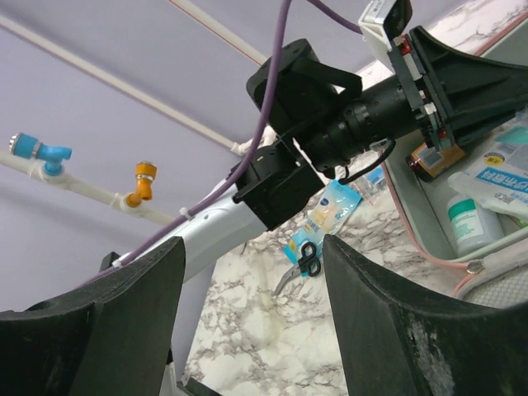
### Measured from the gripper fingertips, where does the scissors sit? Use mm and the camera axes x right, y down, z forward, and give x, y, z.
(81, 94, 423)

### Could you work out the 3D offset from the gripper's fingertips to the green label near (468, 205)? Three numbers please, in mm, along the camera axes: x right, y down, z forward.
(220, -13, 191)

